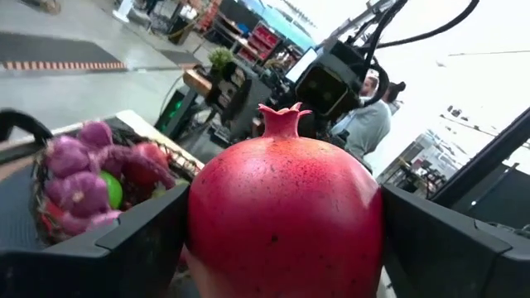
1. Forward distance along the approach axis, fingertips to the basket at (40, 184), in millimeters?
About 196mm.
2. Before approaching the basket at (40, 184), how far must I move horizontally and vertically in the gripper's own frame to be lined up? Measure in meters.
You'd move 0.290m left and 0.094m down.
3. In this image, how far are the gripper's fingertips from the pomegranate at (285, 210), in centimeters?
2.9cm.
